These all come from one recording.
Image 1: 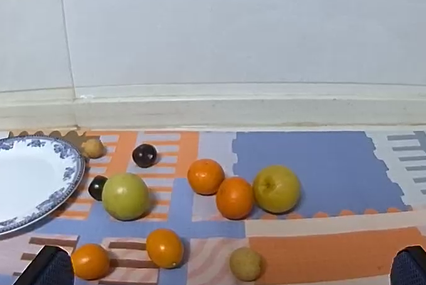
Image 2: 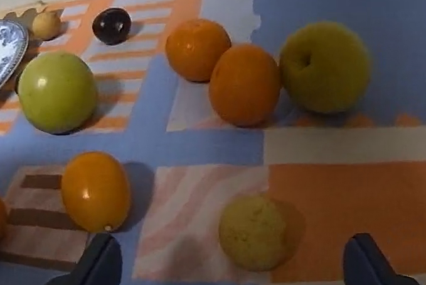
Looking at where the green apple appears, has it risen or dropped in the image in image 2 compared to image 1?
Risen.
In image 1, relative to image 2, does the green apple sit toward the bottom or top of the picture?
Bottom.
